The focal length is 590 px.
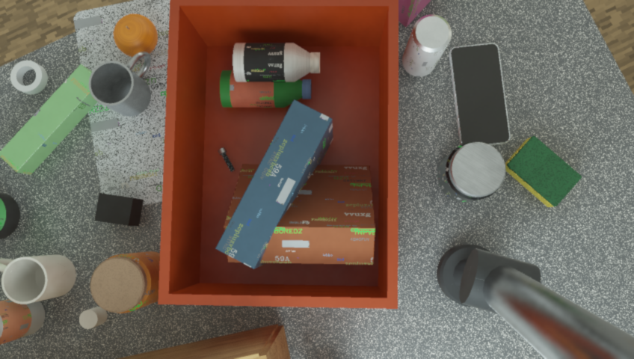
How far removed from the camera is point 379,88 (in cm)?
91.6

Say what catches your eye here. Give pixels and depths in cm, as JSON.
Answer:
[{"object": "bolt", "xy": [226, 158], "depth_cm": 91.1}, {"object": "box", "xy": [321, 218], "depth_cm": 75.6}, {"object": "block", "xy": [119, 209], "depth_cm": 87.3}]

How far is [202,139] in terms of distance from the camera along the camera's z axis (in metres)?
0.91

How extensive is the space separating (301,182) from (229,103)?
0.20 meters

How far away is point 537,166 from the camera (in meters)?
0.88

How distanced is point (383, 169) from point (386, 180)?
42 millimetres

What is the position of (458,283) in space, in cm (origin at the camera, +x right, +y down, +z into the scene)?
(20.1, 14.7, 83.1)

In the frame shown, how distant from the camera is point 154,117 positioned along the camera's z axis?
0.93 metres

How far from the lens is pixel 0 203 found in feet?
2.89

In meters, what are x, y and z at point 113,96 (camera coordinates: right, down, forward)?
(-0.325, -0.132, 0.935)

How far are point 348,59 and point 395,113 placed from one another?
0.21 meters

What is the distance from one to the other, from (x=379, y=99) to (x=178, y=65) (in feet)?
1.03

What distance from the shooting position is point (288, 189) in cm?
74.4

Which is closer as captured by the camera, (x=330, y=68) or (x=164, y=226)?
(x=164, y=226)

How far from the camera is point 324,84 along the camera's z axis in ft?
3.04

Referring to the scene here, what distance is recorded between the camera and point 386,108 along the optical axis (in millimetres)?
770
